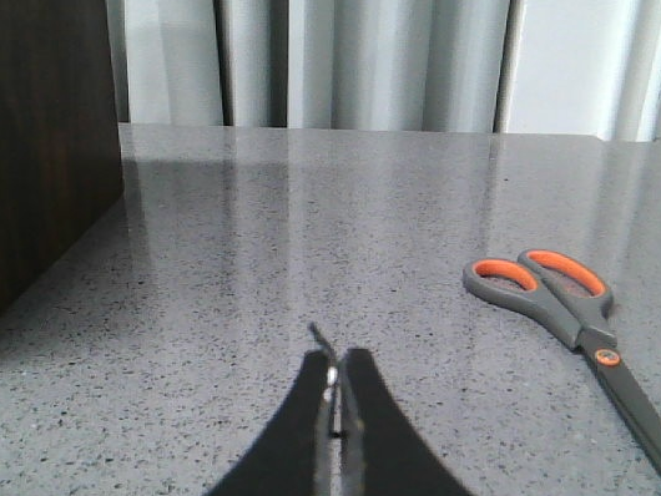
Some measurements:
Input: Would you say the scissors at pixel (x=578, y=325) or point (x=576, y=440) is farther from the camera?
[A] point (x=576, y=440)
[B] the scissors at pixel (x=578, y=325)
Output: [B]
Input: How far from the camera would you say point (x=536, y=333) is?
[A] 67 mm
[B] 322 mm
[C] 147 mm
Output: [B]
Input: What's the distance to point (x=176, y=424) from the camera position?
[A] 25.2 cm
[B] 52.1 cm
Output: [A]
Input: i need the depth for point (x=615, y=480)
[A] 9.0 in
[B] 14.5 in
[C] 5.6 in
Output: [A]
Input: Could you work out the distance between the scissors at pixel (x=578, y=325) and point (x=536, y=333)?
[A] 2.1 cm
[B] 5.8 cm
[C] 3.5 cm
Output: [A]
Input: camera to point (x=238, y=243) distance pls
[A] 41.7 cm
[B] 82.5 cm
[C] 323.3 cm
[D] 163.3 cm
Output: [A]
